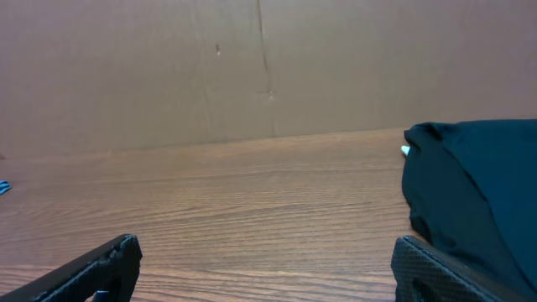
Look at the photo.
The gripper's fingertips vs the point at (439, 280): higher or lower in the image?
higher
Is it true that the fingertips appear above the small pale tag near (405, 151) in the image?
no
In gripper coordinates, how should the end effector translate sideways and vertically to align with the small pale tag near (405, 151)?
right 23.9 centimetres and down 12.6 centimetres
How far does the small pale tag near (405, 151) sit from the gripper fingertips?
44.7 centimetres
